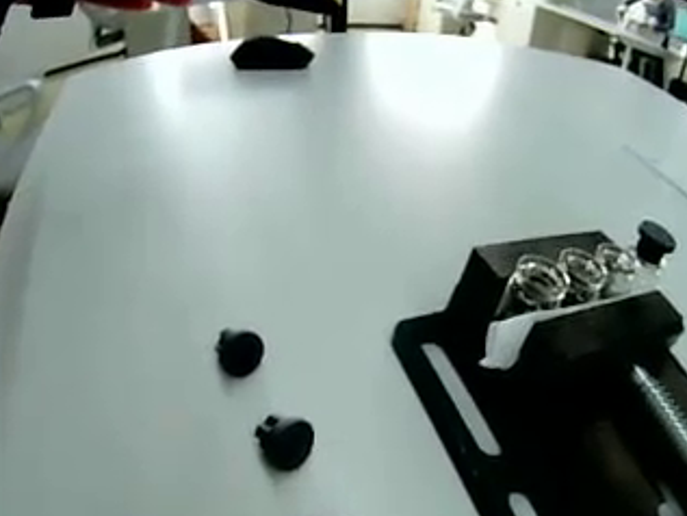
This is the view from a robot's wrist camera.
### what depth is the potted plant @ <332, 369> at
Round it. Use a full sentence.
I don't see any potted plant in this image.

### What's the 3D distance pixel <33, 74> to pixel <68, 139>? No need to be exact. Use a full sentence.
The Euclidean distance from pixel <33, 74> to pixel <68, 139> measures 3860 millimeters.

### quick q: the dark stopper @ <655, 237> under 300 millimeters from the cam? (yes/no)
Yes

### How far away from the viewer does pixel <187, 419> sit? No need to be exact. Use a full sentence.
Pixel <187, 419> is at a depth of 153 millimeters.

### Locate the dark vise with one point.
<590, 439>

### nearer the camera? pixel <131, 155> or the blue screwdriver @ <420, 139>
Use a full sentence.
I don't see a blue screwdriver.

